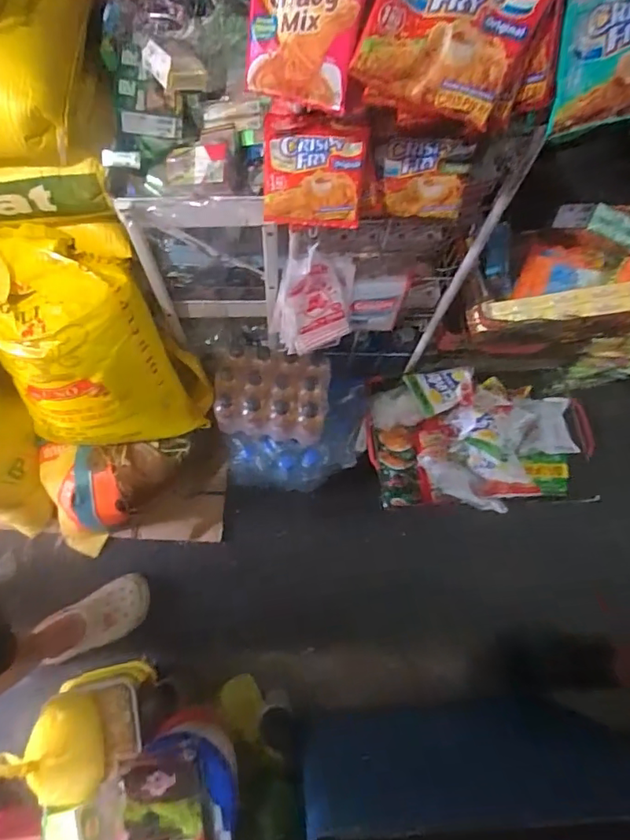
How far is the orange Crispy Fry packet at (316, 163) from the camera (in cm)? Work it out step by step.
Edge pixels: (314, 115), (314, 228)
Actual size ≈ 13.5 cm
Size in the image = 228 - 115 = 113 px
Focal length ≈ 520 px
Distance from the camera = focal length * actual size / size in the image = 520 * 13.5 / 113 = 62.1 cm
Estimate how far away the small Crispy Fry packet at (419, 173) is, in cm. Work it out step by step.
Edge pixels: (375, 163), (472, 163)
Actual size ≈ 12.1 cm
Size in the image = 472 - 375 = 97 px
Distance from the camera = focal length * actual size / size in the image = 520 * 12.1 / 97 = 64.9 cm
